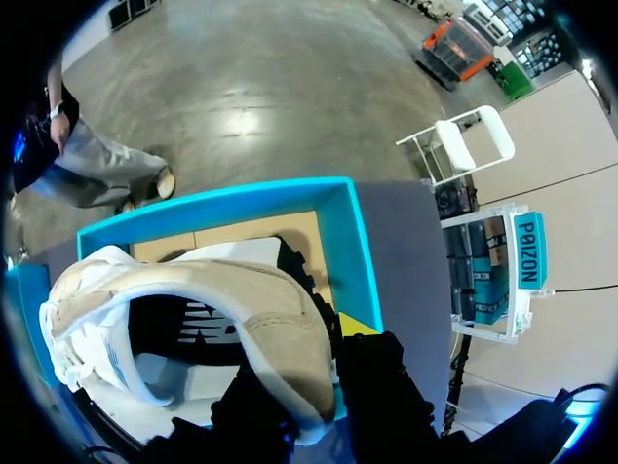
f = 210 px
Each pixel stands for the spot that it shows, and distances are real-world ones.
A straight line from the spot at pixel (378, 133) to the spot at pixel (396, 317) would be 1485mm long.
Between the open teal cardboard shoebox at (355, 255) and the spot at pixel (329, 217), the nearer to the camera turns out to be the open teal cardboard shoebox at (355, 255).
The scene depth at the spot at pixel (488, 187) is 1366mm.
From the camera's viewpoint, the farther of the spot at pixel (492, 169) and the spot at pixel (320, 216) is the spot at pixel (492, 169).
